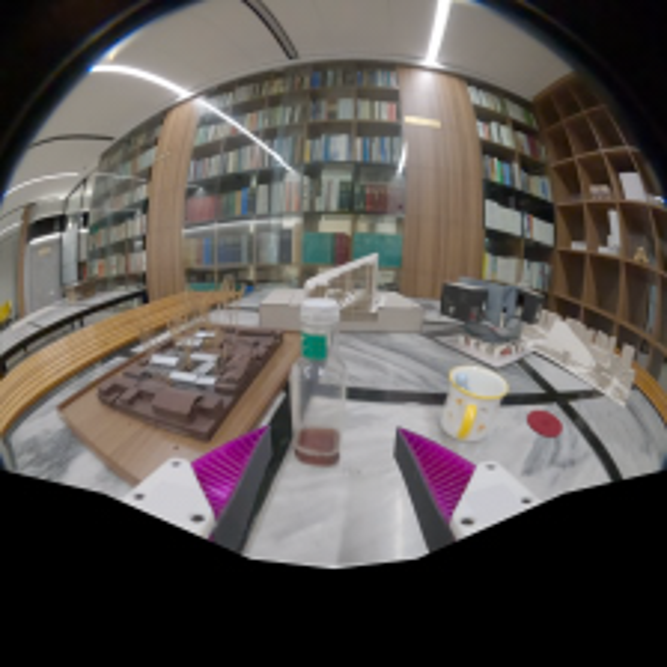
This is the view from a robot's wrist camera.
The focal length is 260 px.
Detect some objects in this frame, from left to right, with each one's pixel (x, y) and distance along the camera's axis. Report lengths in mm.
1. wooden board: [165, 269]; 2552 mm
2. brown architectural model: [192, 382]; 403 mm
3. book: [317, 245]; 2239 mm
4. clear plastic bottle: [320, 373]; 271 mm
5. book: [340, 242]; 2203 mm
6. white architectural model: [352, 287]; 934 mm
7. wooden board: [445, 239]; 2038 mm
8. white yellow mug: [468, 412]; 300 mm
9. white architectural model: [495, 355]; 623 mm

